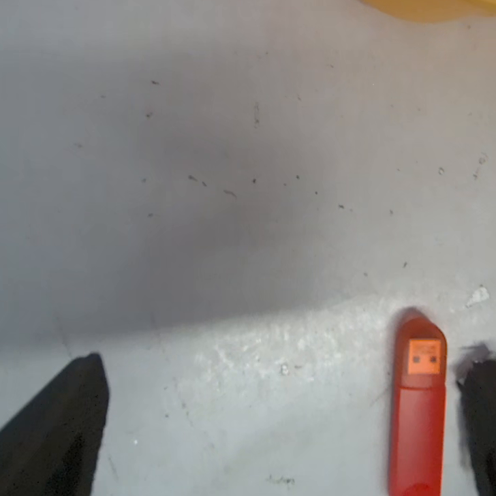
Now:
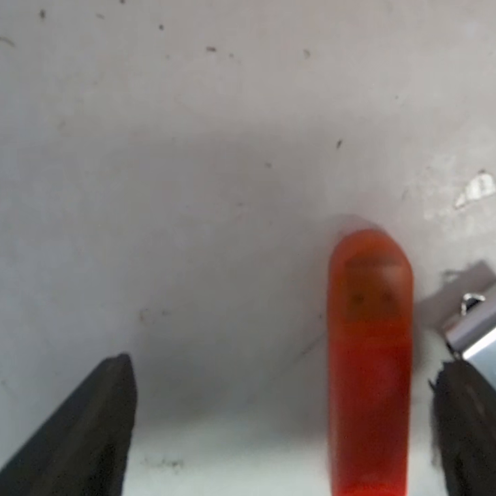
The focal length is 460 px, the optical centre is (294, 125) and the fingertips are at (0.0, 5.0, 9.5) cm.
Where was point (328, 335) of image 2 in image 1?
[393, 385]
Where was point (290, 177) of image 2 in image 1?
[377, 282]
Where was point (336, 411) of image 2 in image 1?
[397, 437]
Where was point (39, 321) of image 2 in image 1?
[218, 369]
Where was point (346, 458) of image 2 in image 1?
[410, 467]
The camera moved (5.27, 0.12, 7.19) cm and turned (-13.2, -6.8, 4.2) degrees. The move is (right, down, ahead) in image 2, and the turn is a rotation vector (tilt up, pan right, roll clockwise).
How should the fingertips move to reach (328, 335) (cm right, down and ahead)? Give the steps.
Same point in image 1: (393, 385)
Lens distortion: small
With the camera's turn undone = (393, 385) rotated by (13.2, 6.8, -4.2) degrees = (454, 256)
Shift in x = 454 - 328 = 126 px
Pixels from centre = 454 - 294 = 160 px
Depth = (focal length * move right - pixels from centre * move ahead) / shift = (460 * 5.27 - 160 * 7.19) / 126 = (2424.2 - 1150.4) / 126 = 1273.8 / 126 = 10.1 cm
Right of the camera: about 0.8 cm
Down from the camera: about 4.3 cm
From the fingertips = (right, down, depth) - fingertips = (0.8, 4.3, 10.1) - (0.0, 5.0, 9.5) = (0.8, -0.7, 0.6) cm
Would closing now pinch that exact spot? maybe
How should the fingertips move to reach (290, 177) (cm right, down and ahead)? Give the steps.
Same point in image 1: (377, 282)
Lens distortion: small
With the camera's turn undone = (377, 282) rotated by (13.2, 6.8, -4.2) degrees = (437, 165)
Shift in x = 437 - 290 = 147 px
Pixels from centre = 437 - 294 = 143 px
Depth = (focal length * move right - pixels from centre * move ahead) / shift = (460 * 5.27 - 143 * 7.19) / 147 = (2424.2 - 1028.17) / 147 = 1396.03 / 147 = 9.5 cm
Right of the camera = (x - centre x) * depth / focal length = (290 - 294) * 9.5 / 460 = -0.1 cm
Down from the camera = (y - centre y) * depth / focal length = (177 - 125) * 9.5 / 460 = 1.1 cm
From the fingertips = (right, down, depth) - fingertips = (-0.1, 1.1, 9.5) - (0.0, 5.0, 9.5) = (-0.1, -3.9, 0.0) cm
Would closing now pinch that exact spot? no
